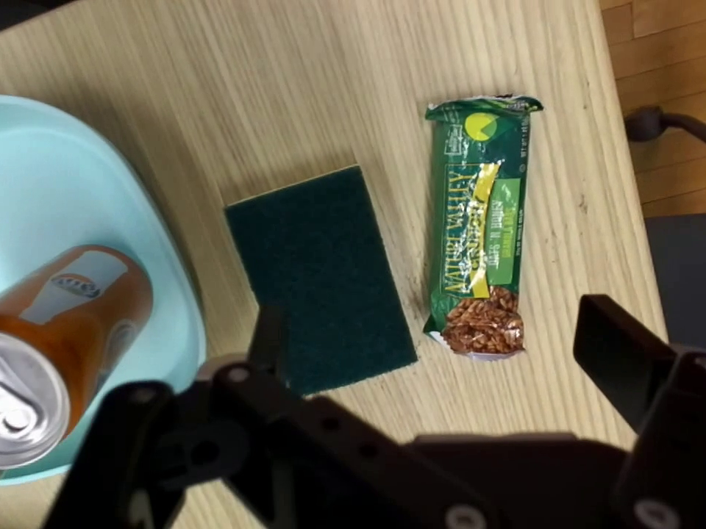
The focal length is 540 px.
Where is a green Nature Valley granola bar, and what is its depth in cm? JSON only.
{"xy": [482, 123], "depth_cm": 24.7}
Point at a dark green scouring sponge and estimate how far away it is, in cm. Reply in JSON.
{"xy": [305, 228], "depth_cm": 26.4}
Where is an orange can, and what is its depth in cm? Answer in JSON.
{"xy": [11, 369], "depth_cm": 18.3}
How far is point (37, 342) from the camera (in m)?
0.182
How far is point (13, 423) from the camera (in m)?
0.188
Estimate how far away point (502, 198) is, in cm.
25.6
